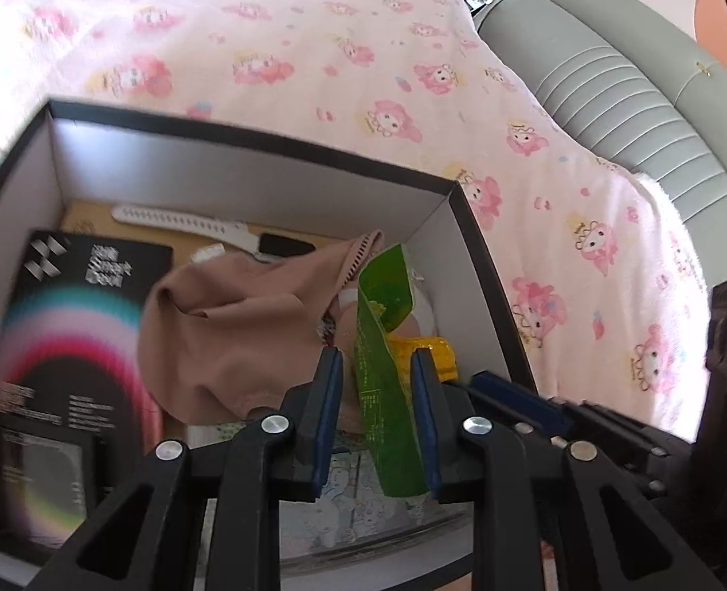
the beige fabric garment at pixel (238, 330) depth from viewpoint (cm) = 17.5
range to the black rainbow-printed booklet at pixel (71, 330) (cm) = 13.9
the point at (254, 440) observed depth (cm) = 7.4
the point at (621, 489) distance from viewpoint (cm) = 5.1
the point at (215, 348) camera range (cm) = 16.8
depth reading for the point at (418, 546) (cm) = 17.0
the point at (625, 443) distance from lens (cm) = 11.9
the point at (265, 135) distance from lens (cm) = 18.7
